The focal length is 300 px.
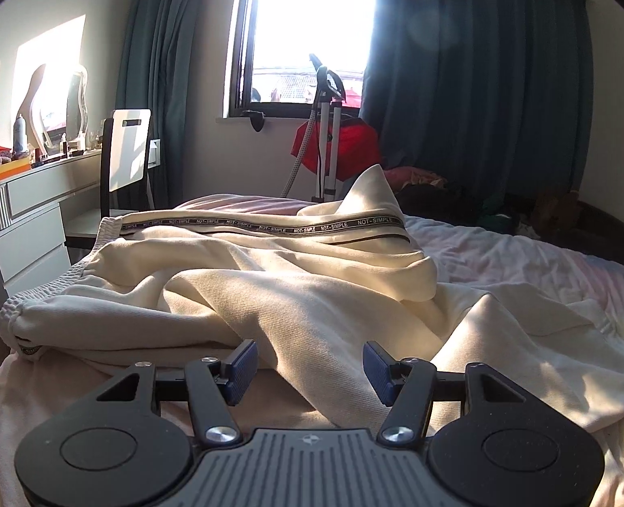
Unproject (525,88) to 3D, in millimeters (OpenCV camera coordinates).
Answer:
(1267, -1023, 1263)

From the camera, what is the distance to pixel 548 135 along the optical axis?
1341 millimetres

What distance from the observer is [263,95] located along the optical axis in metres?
1.695

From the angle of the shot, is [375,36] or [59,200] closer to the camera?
[59,200]

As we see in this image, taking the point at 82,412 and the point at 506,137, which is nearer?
the point at 82,412

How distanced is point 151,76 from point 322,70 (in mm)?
1167

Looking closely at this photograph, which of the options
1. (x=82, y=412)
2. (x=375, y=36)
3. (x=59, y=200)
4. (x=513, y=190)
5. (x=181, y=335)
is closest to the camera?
(x=82, y=412)

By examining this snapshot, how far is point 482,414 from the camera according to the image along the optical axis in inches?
2.32

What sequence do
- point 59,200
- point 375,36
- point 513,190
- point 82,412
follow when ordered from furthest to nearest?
point 513,190
point 375,36
point 59,200
point 82,412

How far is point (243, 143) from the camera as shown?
1.665 m

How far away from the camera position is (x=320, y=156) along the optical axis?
1111 mm

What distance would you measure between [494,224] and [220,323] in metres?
1.229

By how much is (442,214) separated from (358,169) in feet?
1.481

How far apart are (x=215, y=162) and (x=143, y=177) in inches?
20.07

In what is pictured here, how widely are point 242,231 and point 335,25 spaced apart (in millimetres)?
1702

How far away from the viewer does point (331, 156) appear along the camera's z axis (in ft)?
4.259

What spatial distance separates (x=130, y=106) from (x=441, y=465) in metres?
2.086

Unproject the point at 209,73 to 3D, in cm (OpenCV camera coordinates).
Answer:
(-61.6, -110.9, 152.3)

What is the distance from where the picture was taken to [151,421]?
2.23 inches

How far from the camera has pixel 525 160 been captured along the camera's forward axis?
1.434m

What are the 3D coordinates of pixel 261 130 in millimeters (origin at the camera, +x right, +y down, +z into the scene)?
(-291, -715, 1631)

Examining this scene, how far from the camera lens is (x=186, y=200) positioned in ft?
5.924

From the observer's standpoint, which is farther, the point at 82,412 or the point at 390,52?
the point at 390,52
